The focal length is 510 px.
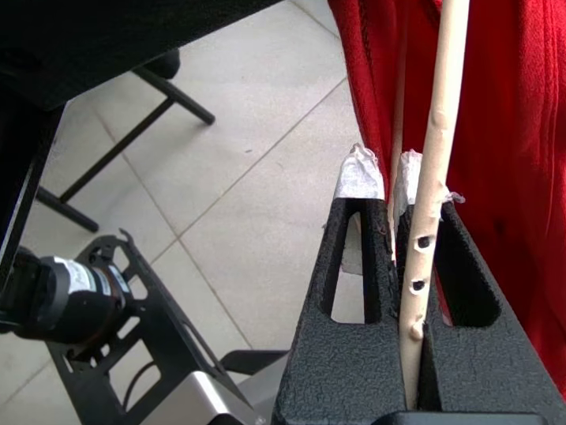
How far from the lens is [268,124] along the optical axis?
1.264 m

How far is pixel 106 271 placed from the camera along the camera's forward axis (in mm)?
631

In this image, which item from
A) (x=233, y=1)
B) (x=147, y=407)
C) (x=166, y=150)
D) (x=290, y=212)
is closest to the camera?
(x=233, y=1)

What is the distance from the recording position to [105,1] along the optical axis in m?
0.087

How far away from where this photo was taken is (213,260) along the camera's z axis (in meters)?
1.200

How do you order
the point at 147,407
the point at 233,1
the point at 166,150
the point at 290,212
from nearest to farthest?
the point at 233,1
the point at 147,407
the point at 290,212
the point at 166,150

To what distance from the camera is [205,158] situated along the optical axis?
1.323 metres

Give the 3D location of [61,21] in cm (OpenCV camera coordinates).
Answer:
(-3.7, -3.3, 9.0)

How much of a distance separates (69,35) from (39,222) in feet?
5.092

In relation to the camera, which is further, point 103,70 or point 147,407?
point 147,407

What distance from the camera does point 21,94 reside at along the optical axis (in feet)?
0.350

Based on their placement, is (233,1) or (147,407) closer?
(233,1)

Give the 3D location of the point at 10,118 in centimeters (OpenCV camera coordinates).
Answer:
(-5.7, -2.0, 11.3)

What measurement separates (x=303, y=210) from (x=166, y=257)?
1.200ft

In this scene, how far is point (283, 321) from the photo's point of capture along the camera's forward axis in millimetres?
1064

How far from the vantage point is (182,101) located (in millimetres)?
1260

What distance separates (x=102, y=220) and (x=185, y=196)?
0.265 metres

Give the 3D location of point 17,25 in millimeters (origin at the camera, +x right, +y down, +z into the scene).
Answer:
(-45, -32, 91)

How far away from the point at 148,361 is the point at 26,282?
0.515 feet

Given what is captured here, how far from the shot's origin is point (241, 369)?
0.817 metres

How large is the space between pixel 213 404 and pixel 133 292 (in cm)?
17.4

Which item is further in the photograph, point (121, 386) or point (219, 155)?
point (219, 155)

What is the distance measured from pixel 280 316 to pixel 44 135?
979 mm
